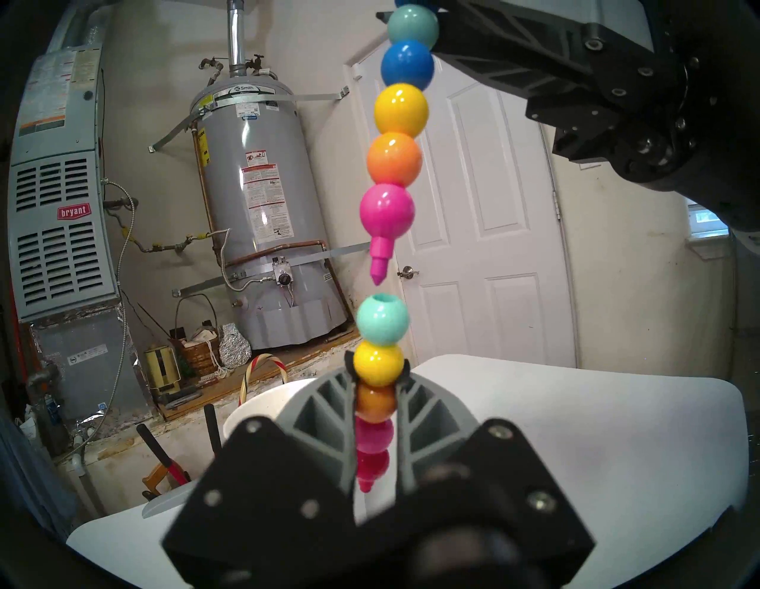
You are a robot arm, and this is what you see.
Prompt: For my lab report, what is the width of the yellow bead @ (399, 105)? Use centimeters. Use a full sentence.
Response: The physical width of the yellow bead @ (399, 105) comes out to 1.8 cm.

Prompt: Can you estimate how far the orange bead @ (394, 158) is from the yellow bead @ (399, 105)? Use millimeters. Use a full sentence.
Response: The Euclidean distance from the yellow bead @ (399, 105) to the orange bead @ (394, 158) measures 18 mm.

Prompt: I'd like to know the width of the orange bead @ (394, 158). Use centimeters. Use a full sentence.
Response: Width-wise, the orange bead @ (394, 158) comes in at 1.8 cm.

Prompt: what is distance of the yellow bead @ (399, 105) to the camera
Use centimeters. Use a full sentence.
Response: From the viewpoint of this photo, the yellow bead @ (399, 105) is 8.7 cm away.

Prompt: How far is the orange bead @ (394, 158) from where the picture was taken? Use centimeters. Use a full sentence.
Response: From where the picture was taken, the orange bead @ (394, 158) is about 8.7 cm away.

